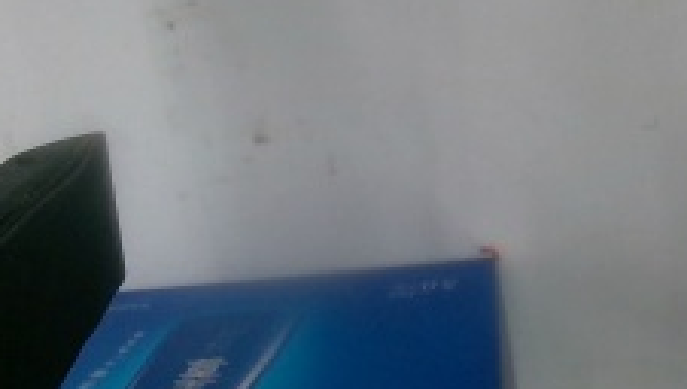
In this image, the depth of the spot at pixel [311, 247] is roughly 37.1 centimeters.
The spot at pixel [405, 71] sits 33.0 centimeters from the camera.
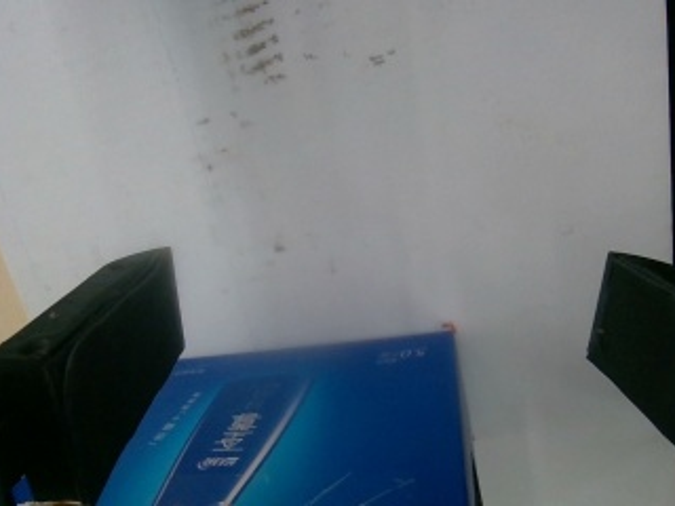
In this image, the depth of the spot at pixel [306, 283] is roughly 34.2 centimeters.
The spot at pixel [188, 133] sits 32.6 centimeters from the camera.
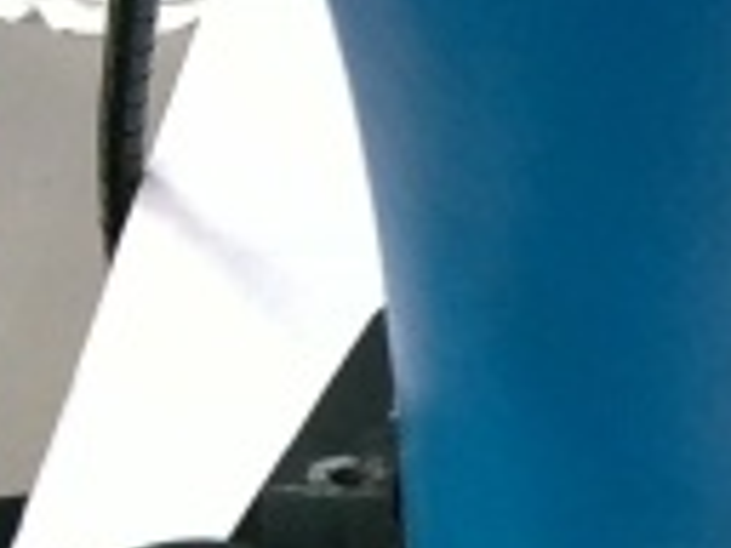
In this image, the depth of the spot at pixel [122, 111] is roughly 36.5 centimeters.
The spot at pixel [231, 168] sits 36.5 centimeters from the camera.
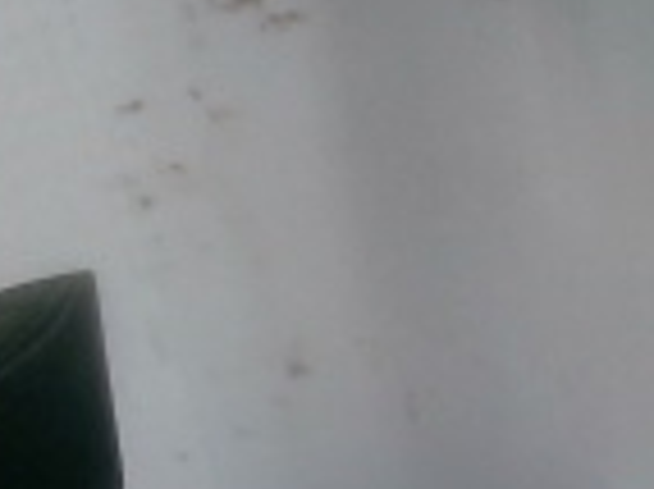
In this image, the depth of the spot at pixel [144, 454] is roughly 37.4 centimeters.
The spot at pixel [75, 20] sits 33.7 centimeters from the camera.
